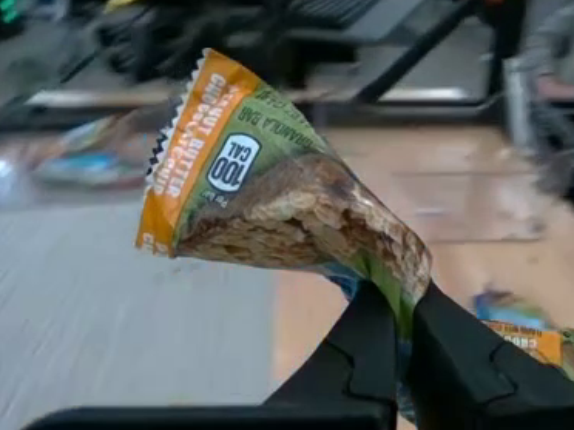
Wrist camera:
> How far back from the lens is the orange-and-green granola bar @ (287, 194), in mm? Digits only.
93
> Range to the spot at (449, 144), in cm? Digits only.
68.4
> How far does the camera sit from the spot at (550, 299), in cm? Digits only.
41.2
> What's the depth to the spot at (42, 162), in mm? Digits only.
591
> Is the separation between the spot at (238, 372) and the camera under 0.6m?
Yes
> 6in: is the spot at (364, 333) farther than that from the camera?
No
